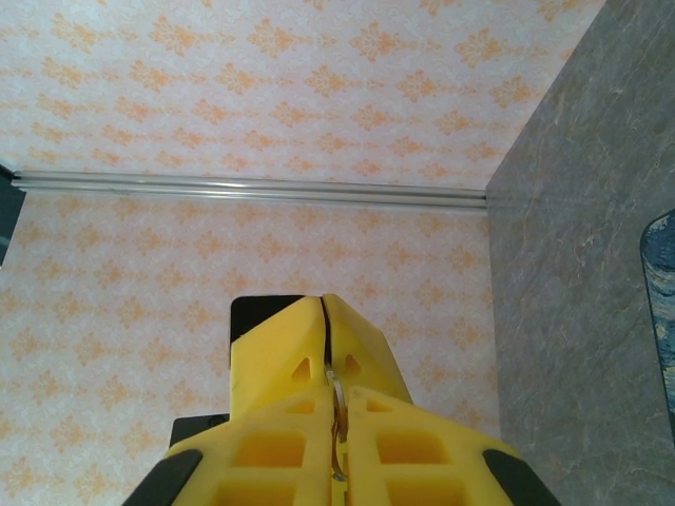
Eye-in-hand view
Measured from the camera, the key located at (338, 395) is 0.086 m away.
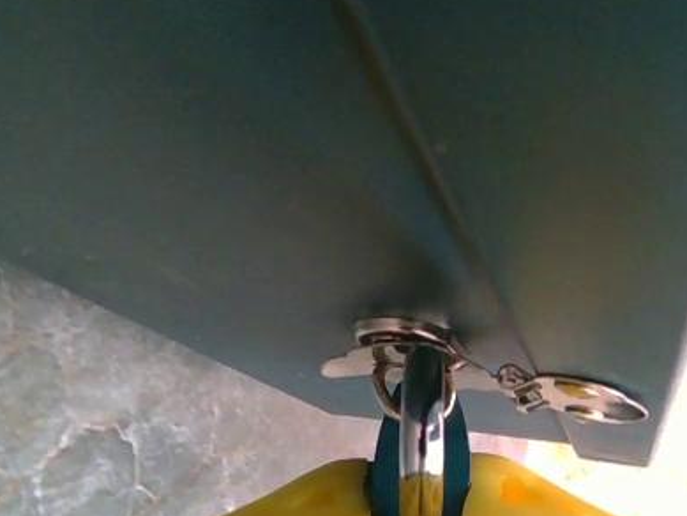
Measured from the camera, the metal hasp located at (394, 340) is 0.078 m away.
